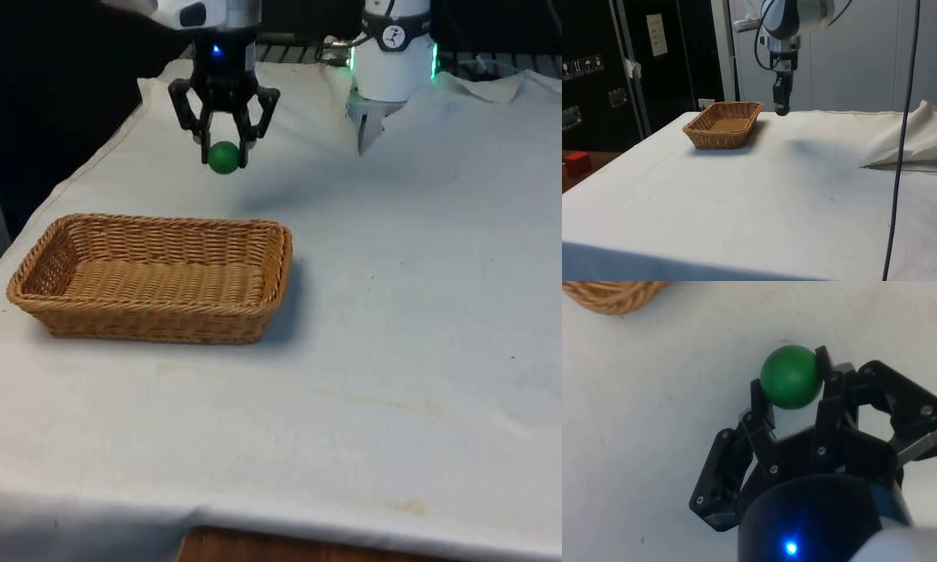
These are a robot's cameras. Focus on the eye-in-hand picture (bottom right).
is point (638, 345) further away than 150 mm from cam
(Y/N)
Answer: Y.
What distance is point (577, 296) from the camera at?
Answer: 257 mm.
Along the viewing direction, how far away is point (659, 313)?
Answer: 313 mm.
Give me the direct distance from point (638, 345) to point (606, 332).
Answer: 29 mm.
How far does point (910, 342) lie from the point of view of this shot?
Answer: 336 mm.
By what amount is point (680, 439) deeper than point (606, 332)?
Answer: 77 mm.
